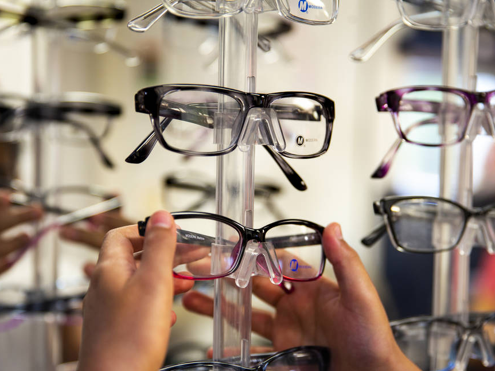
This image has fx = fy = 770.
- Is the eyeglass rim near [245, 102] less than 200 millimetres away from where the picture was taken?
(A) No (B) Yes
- A
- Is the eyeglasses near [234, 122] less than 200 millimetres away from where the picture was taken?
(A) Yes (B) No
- B
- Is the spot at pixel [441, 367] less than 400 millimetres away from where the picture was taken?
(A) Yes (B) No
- B
